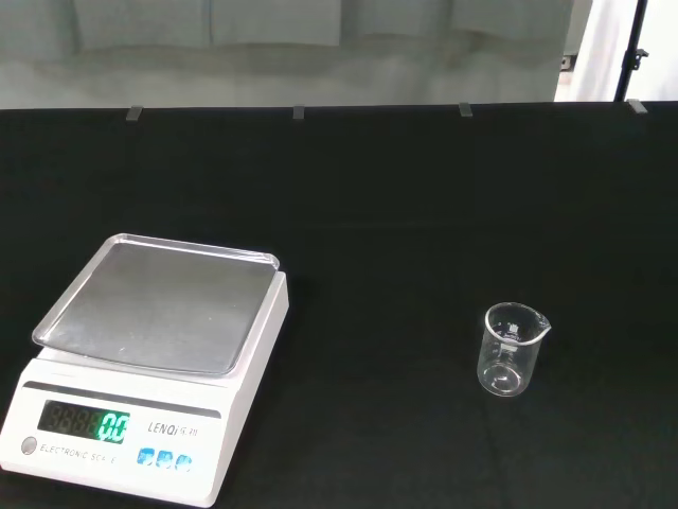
If I'm looking through this camera, how far away is the surface at (400, 418)? Answer in a sentence. The surface at (400, 418) appears at a camera distance of 23.4 in.
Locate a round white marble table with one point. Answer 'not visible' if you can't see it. not visible
What depth does the camera see the surface at (501, 274) at? Answer in a sentence. Seen from the camera, the surface at (501, 274) lies at a depth of 29.6 in.
